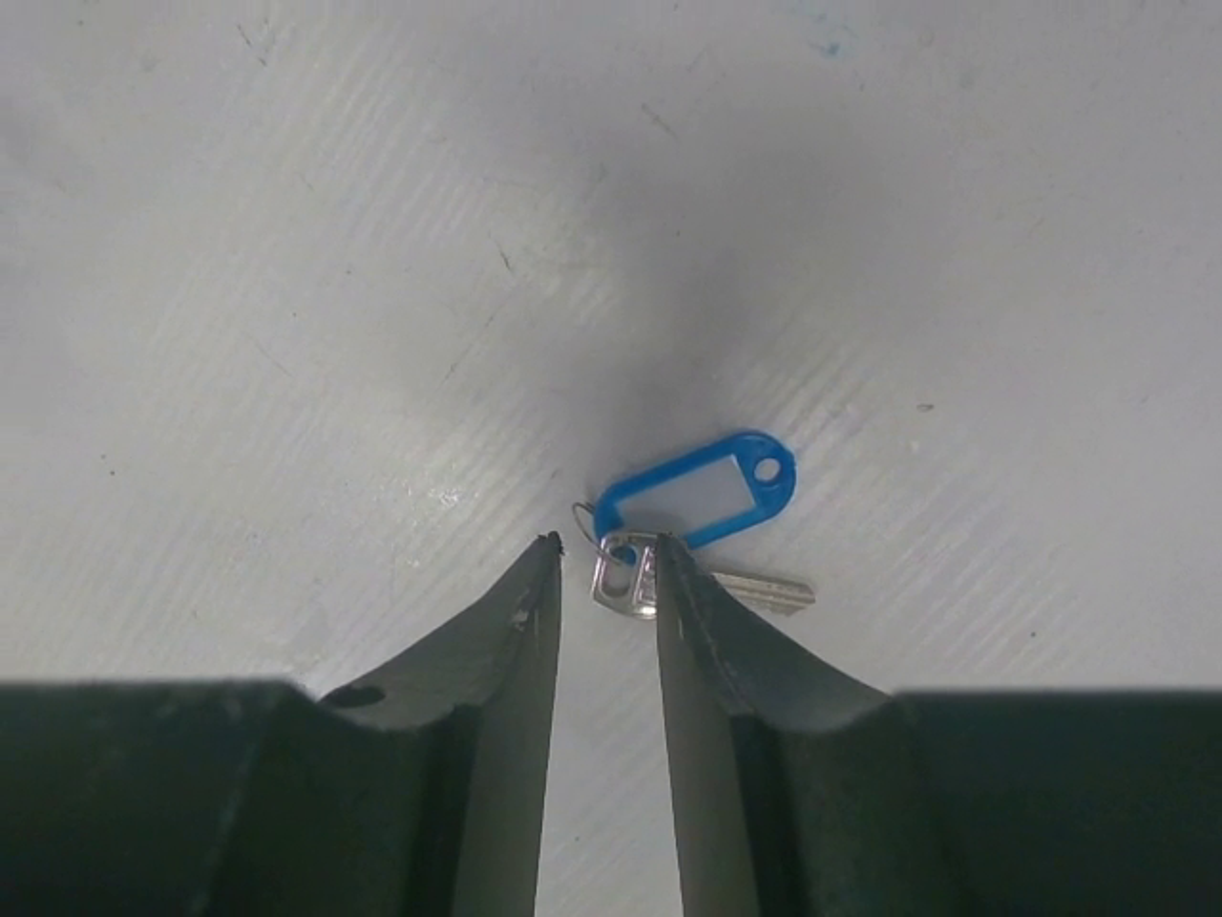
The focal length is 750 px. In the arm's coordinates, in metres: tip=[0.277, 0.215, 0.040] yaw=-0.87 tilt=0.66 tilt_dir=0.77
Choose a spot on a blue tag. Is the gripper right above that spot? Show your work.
Blue tag: pixel (697, 488)
Spot straight below the gripper: (613, 518)
Gap right in the picture ≈ 0.020 m
Gap up in the picture ≈ 0.008 m
Picture right, in the arm's axes = (cos(yaw), sin(yaw)) = (cos(-0.87), sin(-0.87)) = (0.645, -0.764)
Picture up, in the arm's axes = (-sin(yaw), cos(yaw)) = (0.764, 0.645)
Move = gap right × picture right + gap up × picture up = 0.020 × (0.645, -0.764) + 0.008 × (0.764, 0.645) = (0.019, -0.010) m
Target = tip + move = (0.277, 0.215) + (0.019, -0.010) = (0.296, 0.205) m
Distance to move = √(0.019² + (-0.010)²) = 0.021 m
Lined up (within 0.02 m)? 0.021 ≥ 0.02, so no
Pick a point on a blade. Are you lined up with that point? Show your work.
Blade: pixel (768, 593)
Spot straight below the gripper: (613, 518)
Gap right in the picture ≈ 0.036 m
Gap up in the picture ≈ -0.018 m
Picture right, in the arm's axes = (cos(yaw), sin(yaw)) = (cos(-0.87), sin(-0.87)) = (0.645, -0.764)
Picture up, in the arm's axes = (-sin(yaw), cos(yaw)) = (0.764, 0.645)
Move = gap right × picture right + gap up × picture up = 0.036 × (0.645, -0.764) + (-0.018) × (0.764, 0.645) = (0.009, -0.039) m
Target = tip + move = (0.277, 0.215) + (0.009, -0.039) = (0.286, 0.176) m
Distance to move = √(0.009² + (-0.039)²) = 0.040 m
Lined up (within 0.02 m)? 0.040 ≥ 0.02, so no
